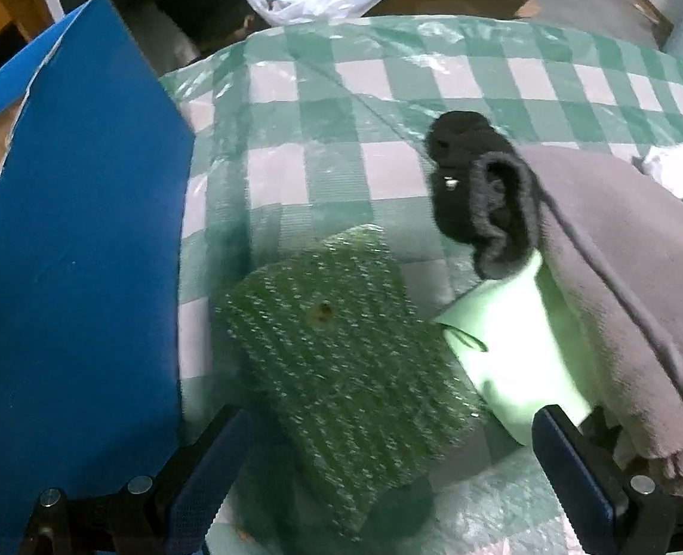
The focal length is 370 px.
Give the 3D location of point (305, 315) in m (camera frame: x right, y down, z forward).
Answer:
(-0.014, 0.015, 0.139)

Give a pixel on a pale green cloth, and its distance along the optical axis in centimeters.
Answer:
[518, 344], 15.2 centimeters

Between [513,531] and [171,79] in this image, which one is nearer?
[513,531]

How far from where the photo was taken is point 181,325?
0.531 feet

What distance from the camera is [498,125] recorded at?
0.19 meters

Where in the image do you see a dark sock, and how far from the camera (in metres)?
(470, 189), 0.135 metres

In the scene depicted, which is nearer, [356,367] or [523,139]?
[356,367]

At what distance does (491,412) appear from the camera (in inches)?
5.73

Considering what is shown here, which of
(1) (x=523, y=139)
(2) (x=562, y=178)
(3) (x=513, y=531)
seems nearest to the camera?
(3) (x=513, y=531)

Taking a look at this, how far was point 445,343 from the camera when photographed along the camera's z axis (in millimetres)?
152

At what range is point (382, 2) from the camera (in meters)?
0.35

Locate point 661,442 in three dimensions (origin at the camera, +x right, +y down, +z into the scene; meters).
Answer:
(0.109, 0.056, 0.080)

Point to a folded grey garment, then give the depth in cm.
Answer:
(649, 284), 10.6 cm

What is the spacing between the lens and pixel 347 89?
19.4 centimetres

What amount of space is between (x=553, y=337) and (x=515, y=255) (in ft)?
0.15

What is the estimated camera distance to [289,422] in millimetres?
123

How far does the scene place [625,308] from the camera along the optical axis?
0.358ft

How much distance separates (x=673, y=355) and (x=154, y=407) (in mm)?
204

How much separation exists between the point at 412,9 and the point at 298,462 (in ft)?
1.59

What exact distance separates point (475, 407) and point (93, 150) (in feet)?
0.62
